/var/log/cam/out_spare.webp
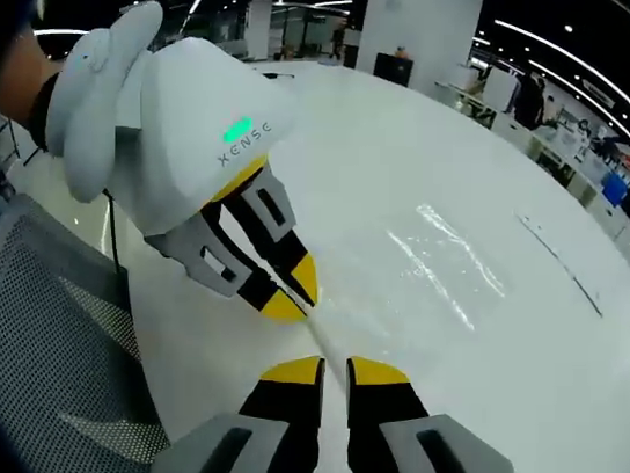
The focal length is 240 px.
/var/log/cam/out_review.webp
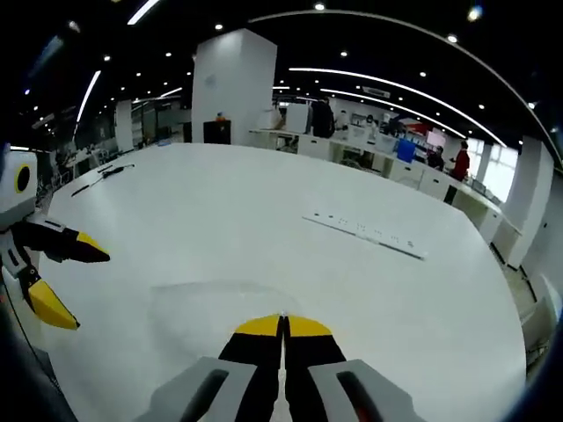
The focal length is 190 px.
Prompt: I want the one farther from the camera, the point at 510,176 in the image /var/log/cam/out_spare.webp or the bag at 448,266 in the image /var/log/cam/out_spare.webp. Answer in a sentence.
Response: The point at 510,176 in the image /var/log/cam/out_spare.webp is farther.

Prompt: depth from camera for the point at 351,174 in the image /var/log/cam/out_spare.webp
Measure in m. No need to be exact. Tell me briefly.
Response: About 0.37 m from the camera.

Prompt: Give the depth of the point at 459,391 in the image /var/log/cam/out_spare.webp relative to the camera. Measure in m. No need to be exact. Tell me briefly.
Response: About 0.16 m.

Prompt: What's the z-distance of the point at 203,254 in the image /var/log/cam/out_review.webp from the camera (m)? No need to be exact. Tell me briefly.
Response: About 0.29 m.

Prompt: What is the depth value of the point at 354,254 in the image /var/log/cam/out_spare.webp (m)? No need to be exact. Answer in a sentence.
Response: It's 0.26 m away.

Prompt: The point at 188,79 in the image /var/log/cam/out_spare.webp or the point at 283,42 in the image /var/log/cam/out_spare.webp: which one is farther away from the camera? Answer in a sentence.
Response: The point at 283,42 in the image /var/log/cam/out_spare.webp sits farther back.

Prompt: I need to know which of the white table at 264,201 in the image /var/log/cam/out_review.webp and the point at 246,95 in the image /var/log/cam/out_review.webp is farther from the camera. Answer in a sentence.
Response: I'd go with the point at 246,95 in the image /var/log/cam/out_review.webp.

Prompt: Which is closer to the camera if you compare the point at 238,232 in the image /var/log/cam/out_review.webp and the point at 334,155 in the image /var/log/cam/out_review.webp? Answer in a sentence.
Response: The nearer one is the point at 238,232 in the image /var/log/cam/out_review.webp.

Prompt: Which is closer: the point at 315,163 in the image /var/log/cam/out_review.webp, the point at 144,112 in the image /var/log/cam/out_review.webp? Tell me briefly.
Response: Closer: the point at 315,163 in the image /var/log/cam/out_review.webp

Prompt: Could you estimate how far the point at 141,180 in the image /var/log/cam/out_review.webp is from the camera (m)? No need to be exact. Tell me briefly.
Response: Around 0.56 m.

